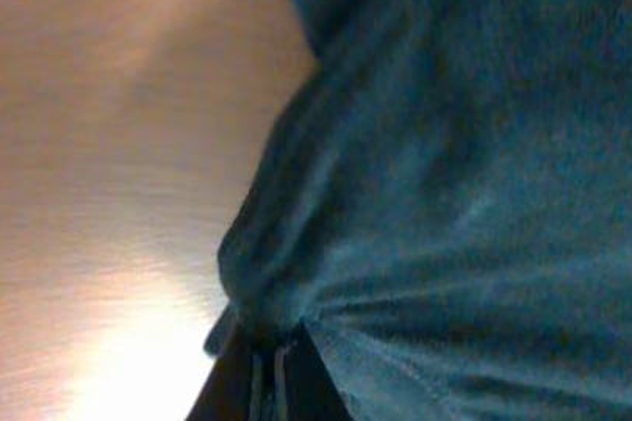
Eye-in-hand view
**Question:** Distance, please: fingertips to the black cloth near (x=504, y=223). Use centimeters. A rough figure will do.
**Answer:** It's 6 centimetres.

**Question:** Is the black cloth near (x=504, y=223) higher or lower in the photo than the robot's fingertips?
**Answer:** The black cloth near (x=504, y=223) is higher in the photo.

